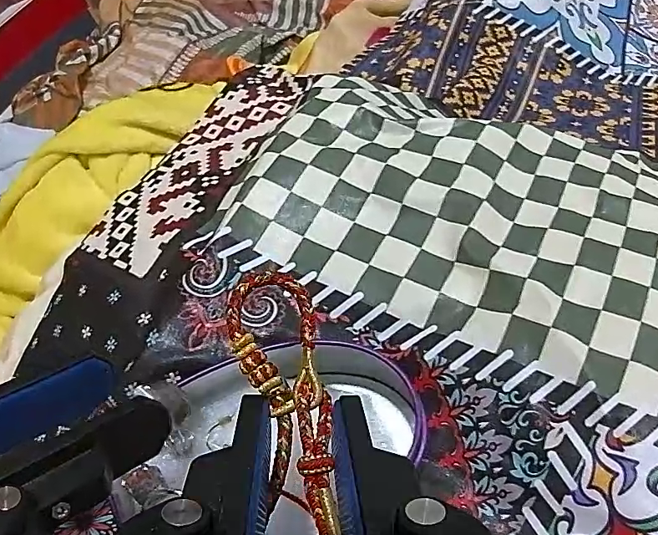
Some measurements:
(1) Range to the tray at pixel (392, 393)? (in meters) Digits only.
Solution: 0.161
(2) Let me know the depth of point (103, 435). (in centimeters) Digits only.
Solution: 11.1
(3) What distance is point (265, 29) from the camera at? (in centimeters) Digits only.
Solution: 70.3
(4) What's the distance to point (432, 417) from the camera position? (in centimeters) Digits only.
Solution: 16.7
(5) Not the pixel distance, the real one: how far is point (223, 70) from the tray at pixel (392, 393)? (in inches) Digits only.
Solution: 21.6
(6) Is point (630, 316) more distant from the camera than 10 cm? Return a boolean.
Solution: true
